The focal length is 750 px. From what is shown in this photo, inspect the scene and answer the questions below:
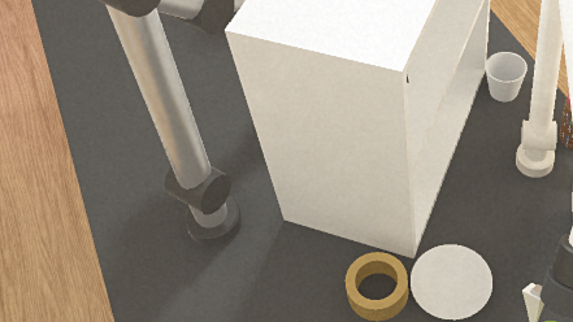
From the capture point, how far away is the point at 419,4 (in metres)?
1.048

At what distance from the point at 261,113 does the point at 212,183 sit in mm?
204

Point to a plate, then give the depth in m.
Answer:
(451,282), 1.345 m

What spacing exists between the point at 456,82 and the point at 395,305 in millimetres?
545

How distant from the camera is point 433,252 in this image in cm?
137.1

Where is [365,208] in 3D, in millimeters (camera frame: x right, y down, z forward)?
(139, 83, 1315)

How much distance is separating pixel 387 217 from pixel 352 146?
0.195 metres

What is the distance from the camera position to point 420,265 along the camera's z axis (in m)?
1.362

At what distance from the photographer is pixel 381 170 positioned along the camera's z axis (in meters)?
1.195

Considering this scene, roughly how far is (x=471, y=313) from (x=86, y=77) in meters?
1.043

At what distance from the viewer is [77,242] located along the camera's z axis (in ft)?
8.561

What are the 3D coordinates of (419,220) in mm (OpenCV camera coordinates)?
(251, 113, 1417)

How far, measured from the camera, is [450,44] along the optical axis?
52.38 inches

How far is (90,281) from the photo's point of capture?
2.513 meters

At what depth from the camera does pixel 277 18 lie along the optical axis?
1075mm
